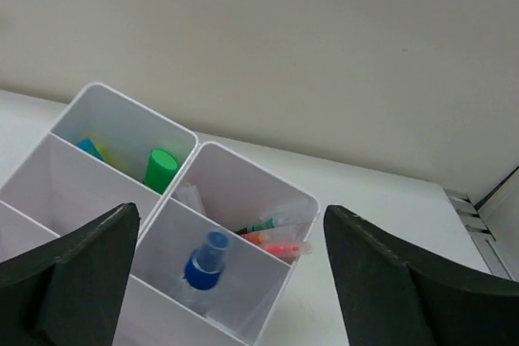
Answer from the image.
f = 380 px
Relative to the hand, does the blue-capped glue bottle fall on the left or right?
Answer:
left
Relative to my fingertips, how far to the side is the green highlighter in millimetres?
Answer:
51 left
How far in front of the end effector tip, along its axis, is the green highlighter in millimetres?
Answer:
103
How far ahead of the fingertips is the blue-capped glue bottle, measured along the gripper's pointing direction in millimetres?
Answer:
22
